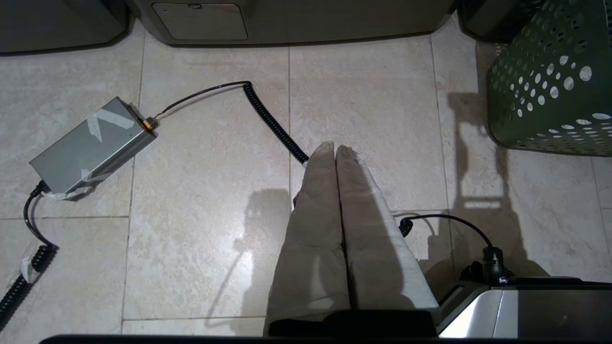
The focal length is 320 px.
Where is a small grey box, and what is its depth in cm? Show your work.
Pixel: (75, 164)
Edge pixels: (47, 185), (138, 115)
Size in pixels = sqrt((138 - 47)**2 + (185 - 115)**2) = 115 px
Real size ~ 21.8 cm
Depth = focal length * real size / size in pixels = 320 * 21.8 / 115 = 60.7 cm
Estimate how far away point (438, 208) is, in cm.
65.6
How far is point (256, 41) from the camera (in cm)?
68.5
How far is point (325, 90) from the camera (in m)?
0.699
